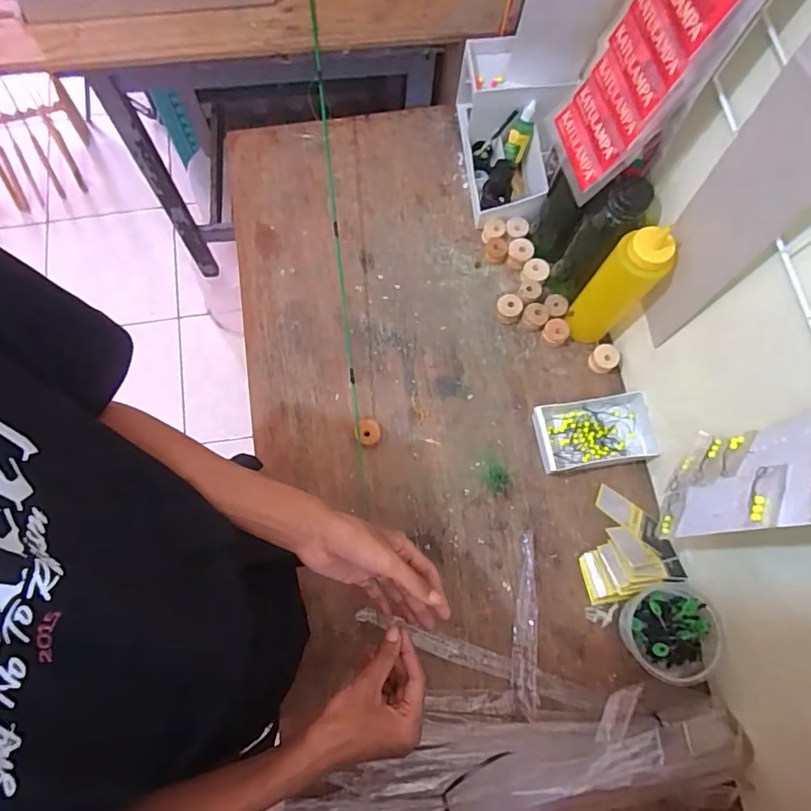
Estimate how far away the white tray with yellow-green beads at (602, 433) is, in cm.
66.1
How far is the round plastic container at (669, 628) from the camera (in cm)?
58.2
